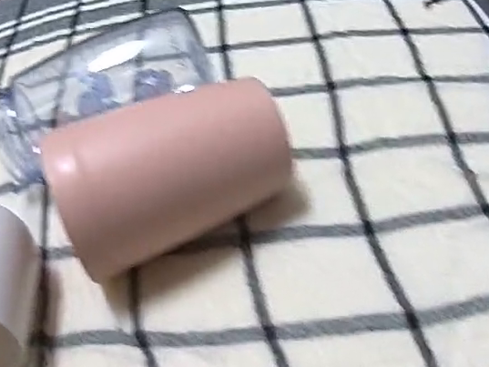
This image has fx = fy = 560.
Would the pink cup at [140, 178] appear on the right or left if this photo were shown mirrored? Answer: Right.
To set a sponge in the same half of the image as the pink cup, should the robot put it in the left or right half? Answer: Left.
